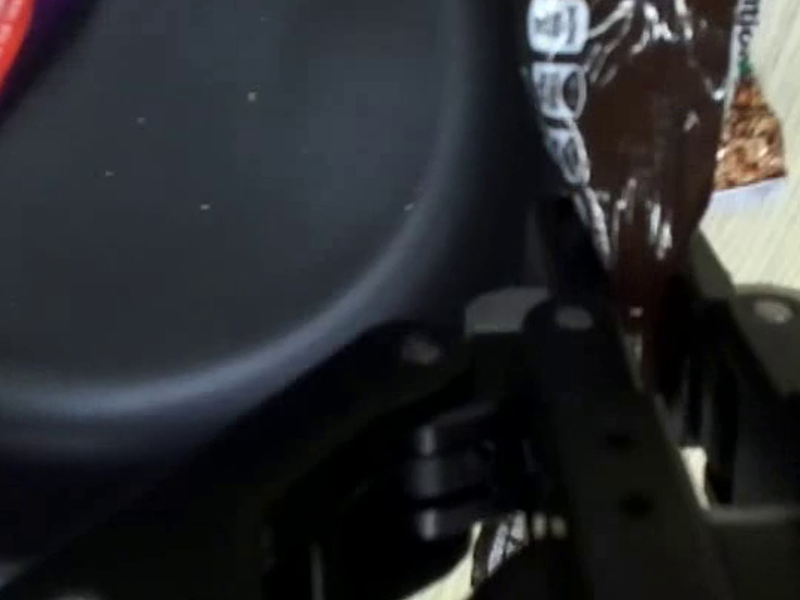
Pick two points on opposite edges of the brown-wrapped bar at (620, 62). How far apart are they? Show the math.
Real size ≈ 2.6 cm
Edges: (528, 39), (732, 91)
Size in pixels = √((732 − 528)² + (91 − 39)²) = 211 px
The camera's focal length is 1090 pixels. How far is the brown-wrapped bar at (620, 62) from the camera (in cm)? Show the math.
Distance from the camera = focal length × real size / size in pixels = 1090 × 2.6 / 211 = 13.4 cm
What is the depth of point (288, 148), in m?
0.30
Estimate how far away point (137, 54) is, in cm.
28.5
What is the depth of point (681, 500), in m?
0.09
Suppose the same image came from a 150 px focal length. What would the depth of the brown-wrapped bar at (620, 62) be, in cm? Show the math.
Distance from the camera = focal length × real size / size in pixels = 150 × 2.6 / 211 = 1.8 cm
